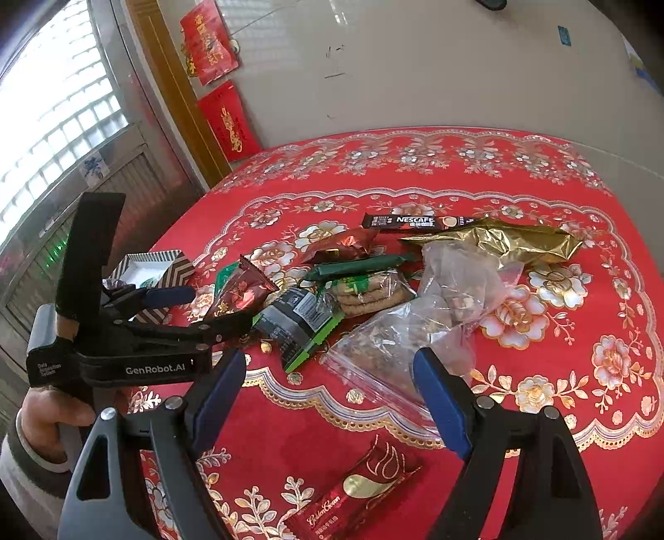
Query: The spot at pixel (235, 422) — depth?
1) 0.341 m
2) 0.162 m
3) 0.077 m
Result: 2) 0.162 m
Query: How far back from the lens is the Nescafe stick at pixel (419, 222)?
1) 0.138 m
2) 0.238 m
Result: 2) 0.238 m
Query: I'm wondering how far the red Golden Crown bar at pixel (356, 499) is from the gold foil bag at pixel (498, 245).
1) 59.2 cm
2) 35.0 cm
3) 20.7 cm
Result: 3) 20.7 cm
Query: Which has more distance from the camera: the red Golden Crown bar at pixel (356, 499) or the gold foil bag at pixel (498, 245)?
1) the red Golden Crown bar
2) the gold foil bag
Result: 2) the gold foil bag
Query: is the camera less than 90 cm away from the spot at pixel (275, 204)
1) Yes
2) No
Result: 1) Yes
